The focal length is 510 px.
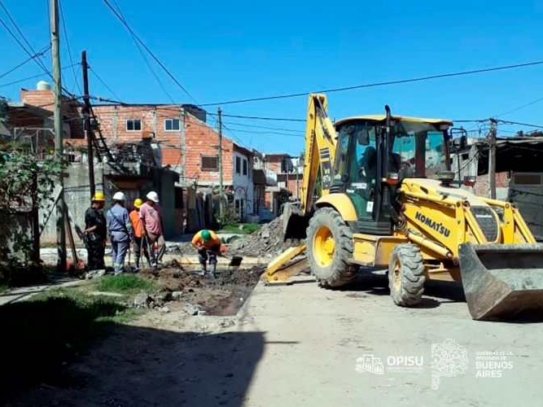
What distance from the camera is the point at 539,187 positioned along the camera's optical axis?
21.7 m

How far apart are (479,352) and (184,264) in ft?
30.7

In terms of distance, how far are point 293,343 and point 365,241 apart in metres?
3.13

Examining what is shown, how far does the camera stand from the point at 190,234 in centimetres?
2916

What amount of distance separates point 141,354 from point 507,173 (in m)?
21.3

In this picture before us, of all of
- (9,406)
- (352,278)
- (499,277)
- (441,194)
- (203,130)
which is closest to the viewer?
(9,406)

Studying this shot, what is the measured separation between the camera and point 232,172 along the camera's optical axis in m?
39.5

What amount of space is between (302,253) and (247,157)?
1354 inches

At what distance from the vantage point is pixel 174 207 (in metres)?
27.9

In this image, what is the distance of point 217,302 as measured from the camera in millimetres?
8886

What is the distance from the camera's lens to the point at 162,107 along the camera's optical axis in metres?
38.9

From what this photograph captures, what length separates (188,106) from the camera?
40214 mm

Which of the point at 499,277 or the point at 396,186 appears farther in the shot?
the point at 396,186

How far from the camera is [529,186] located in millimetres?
21843

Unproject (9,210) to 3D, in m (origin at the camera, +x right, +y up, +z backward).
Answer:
(-4.83, -0.13, -9.44)

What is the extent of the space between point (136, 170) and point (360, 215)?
14.8 metres

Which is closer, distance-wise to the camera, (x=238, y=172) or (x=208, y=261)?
(x=208, y=261)

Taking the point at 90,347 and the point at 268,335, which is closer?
the point at 90,347

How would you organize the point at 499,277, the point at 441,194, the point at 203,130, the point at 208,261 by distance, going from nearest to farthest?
the point at 499,277, the point at 441,194, the point at 208,261, the point at 203,130

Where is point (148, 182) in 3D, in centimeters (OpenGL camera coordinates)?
(-556, 94, -2320)

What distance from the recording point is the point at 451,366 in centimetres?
494

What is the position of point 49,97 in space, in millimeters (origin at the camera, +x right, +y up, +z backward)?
(-15391, 7357, -35477)

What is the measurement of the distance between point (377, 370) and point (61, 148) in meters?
9.04
